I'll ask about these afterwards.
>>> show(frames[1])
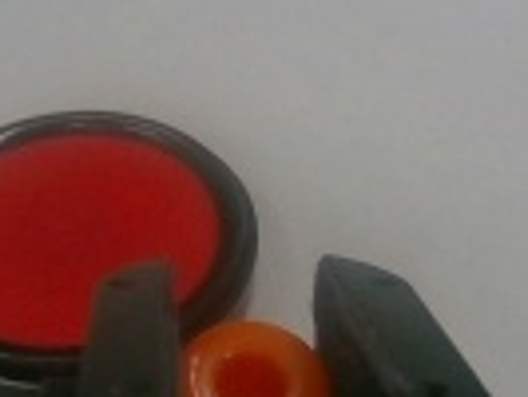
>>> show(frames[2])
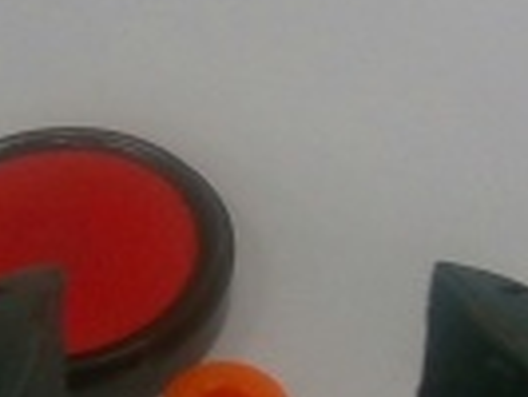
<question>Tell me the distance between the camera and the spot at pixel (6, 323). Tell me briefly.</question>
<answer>It's about 0.085 m away.</answer>
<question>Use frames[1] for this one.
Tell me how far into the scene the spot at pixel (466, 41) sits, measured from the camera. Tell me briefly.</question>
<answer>The depth is 0.227 m.</answer>
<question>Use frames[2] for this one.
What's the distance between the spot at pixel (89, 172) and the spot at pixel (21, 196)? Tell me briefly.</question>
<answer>Roughly 0.015 m in a straight line.</answer>
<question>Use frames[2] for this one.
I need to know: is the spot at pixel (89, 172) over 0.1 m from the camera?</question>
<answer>yep</answer>
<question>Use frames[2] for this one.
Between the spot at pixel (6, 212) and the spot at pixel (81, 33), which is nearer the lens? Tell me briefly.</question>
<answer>The spot at pixel (6, 212) is closer to the camera.</answer>
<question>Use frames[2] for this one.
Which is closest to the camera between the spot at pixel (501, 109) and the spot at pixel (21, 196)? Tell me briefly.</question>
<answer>Pretty sure it's the spot at pixel (21, 196).</answer>
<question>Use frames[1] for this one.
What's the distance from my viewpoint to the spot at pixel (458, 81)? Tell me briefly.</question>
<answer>I'd estimate 0.215 m.</answer>
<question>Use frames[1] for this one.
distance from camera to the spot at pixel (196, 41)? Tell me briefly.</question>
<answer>Close to 0.225 m.</answer>
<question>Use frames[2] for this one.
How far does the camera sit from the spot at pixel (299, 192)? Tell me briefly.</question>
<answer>The spot at pixel (299, 192) sits about 0.195 m away.</answer>
